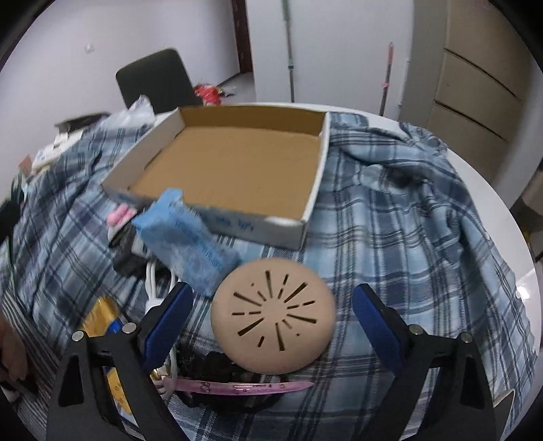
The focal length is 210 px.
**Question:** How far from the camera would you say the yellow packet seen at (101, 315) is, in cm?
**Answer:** 11 cm.

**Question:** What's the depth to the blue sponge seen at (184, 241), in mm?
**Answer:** 127 mm.

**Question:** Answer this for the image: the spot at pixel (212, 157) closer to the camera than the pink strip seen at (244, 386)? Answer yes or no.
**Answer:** No.

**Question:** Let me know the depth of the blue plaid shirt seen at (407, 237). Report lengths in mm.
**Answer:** 163 mm.

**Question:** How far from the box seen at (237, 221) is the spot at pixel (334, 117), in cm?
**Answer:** 27 cm.

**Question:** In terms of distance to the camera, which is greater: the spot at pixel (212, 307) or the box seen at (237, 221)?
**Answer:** The box seen at (237, 221).

